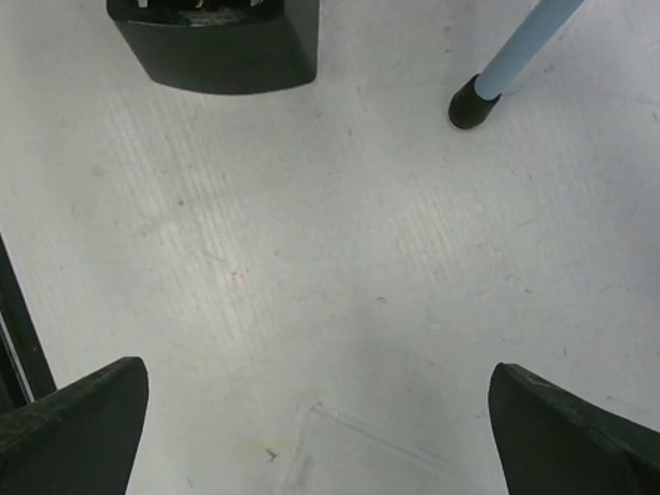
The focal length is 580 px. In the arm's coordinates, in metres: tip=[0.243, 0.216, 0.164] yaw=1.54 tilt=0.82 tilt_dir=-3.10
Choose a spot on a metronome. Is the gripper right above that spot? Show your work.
Metronome: at (218, 25)
Spot straight below the gripper: (346, 324)
Error right in the picture ~ -0.052 m
Error up in the picture ~ 0.133 m
Picture right, in the arm's axes = (cos(yaw), sin(yaw)) = (cos(1.54), sin(1.54)) = (0.031, 1.000)
Picture up, in the arm's axes = (-sin(yaw), cos(yaw)) = (-1.000, 0.031)
Move = error right * picture right + error up * picture up = -0.052 * (0.031, 1.000) + 0.133 * (-1.000, 0.031) = (-0.135, -0.048) m
Goal = tip + move = (0.243, 0.216) + (-0.135, -0.048) = (0.108, 0.168) m
Distance to move = sqrt((-0.135)**2 + (-0.048)**2) = 0.143 m
Lined up (within 0.02 m)? 0.143 >= 0.02, so no
